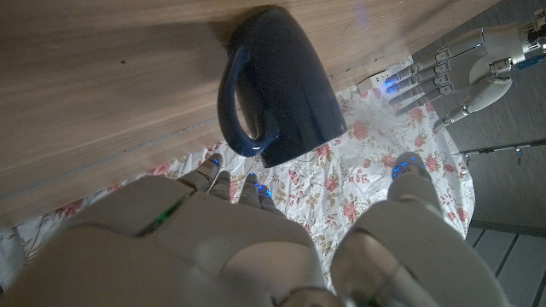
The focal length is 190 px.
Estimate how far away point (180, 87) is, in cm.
19.2
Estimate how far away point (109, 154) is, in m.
0.274
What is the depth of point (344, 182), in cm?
70.4
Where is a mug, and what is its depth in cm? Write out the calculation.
Location: (277, 81)
Endpoints: (239, 25), (297, 156)
Apparent span = √((297 - 239)² + (156 - 25)²) = 143 px
Actual span ≈ 10.1 cm
Distance = focal length · actual span / apparent span = 190 · 10.1 / 143 = 13.4 cm
